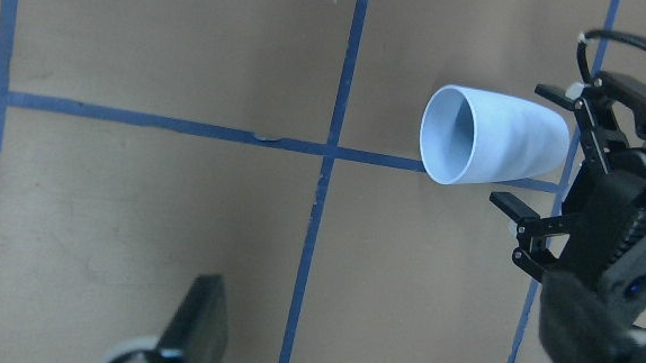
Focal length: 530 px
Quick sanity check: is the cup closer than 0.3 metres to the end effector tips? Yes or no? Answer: Yes
